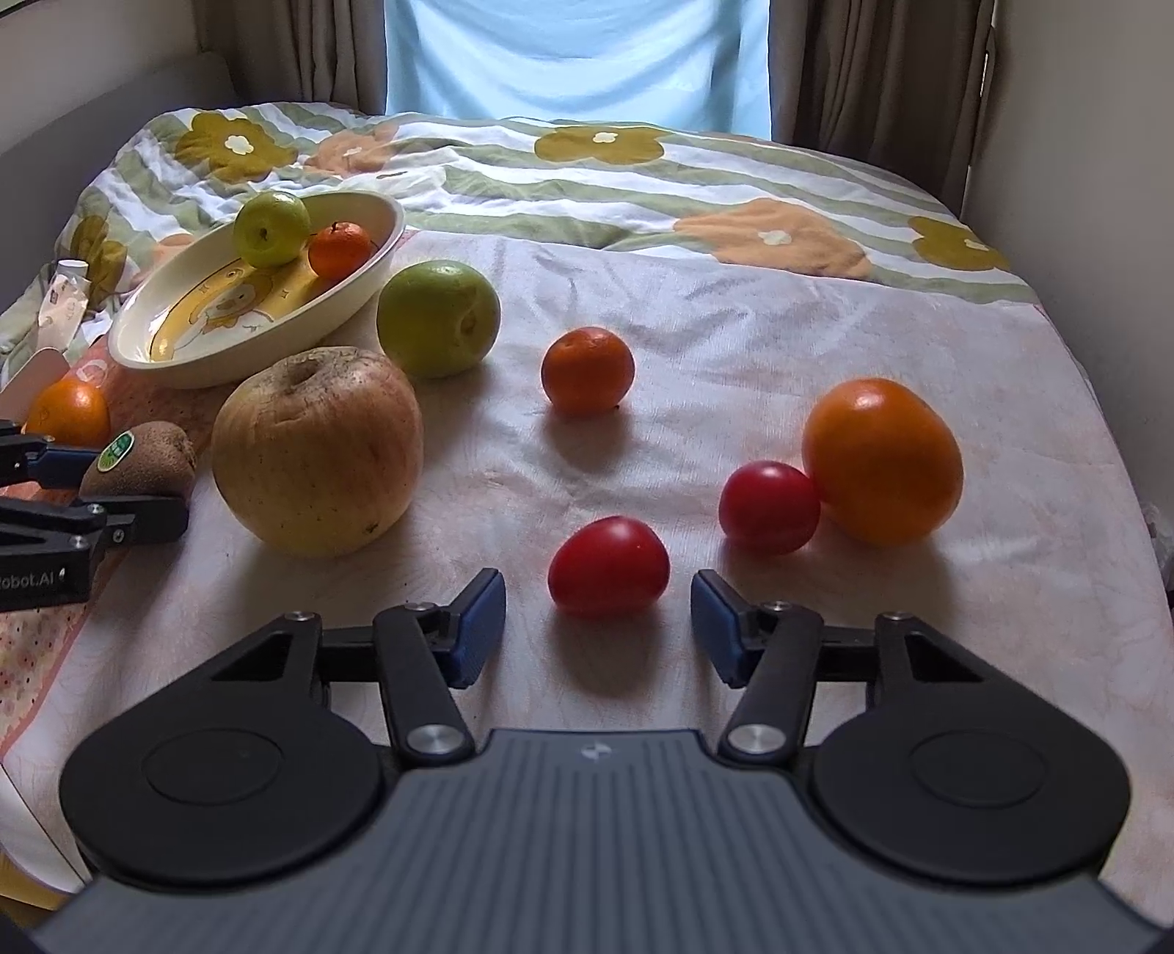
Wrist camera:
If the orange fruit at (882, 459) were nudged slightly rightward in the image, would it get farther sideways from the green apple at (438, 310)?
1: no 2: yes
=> 2
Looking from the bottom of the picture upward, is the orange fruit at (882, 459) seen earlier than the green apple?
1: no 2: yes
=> 2
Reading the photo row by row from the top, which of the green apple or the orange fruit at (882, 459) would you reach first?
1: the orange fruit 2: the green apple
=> 2
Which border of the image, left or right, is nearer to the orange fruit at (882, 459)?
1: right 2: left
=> 1
